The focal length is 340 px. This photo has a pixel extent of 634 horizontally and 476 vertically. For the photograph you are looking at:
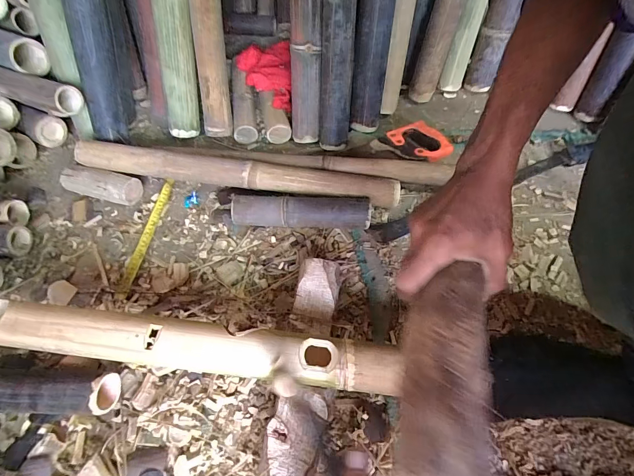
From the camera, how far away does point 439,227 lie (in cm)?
31.6

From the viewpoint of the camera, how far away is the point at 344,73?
0.69 m

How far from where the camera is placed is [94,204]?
72.0 centimetres

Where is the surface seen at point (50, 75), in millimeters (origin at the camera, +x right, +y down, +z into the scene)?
(-576, -352, 740)

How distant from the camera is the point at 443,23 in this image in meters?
0.74

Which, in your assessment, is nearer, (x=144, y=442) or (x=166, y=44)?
(x=144, y=442)

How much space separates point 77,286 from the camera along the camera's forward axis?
2.031 ft

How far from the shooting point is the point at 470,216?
315mm

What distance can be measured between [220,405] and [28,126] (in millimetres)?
736

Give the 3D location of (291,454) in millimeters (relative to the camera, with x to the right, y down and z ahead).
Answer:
(-33, 274, 432)

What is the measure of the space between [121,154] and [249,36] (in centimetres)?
60.2

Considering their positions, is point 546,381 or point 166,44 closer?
point 546,381

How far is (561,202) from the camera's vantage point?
0.67 m

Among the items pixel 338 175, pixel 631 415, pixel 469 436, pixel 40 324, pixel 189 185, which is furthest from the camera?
pixel 189 185

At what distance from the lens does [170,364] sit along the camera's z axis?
462 millimetres

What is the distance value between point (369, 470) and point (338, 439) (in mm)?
54

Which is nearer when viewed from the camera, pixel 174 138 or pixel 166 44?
pixel 166 44

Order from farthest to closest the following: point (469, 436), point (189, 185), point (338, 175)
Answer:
point (189, 185) → point (338, 175) → point (469, 436)

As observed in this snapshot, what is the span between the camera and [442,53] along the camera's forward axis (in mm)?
781

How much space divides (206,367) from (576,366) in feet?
1.51

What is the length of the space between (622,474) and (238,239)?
66.6cm

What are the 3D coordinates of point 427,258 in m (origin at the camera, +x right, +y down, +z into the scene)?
(0.102, 0.019, 0.315)

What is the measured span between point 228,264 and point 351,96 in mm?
427
